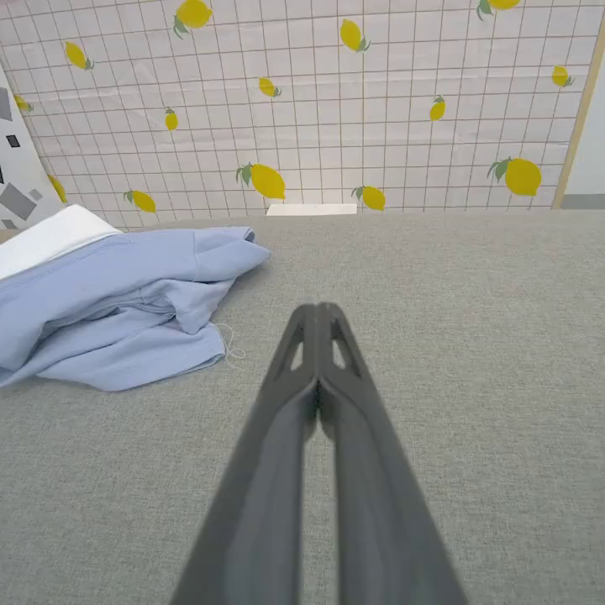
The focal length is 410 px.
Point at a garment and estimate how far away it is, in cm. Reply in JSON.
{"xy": [95, 320], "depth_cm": 30.7}
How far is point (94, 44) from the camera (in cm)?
85.2
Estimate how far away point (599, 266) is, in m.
0.355
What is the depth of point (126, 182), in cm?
104.4
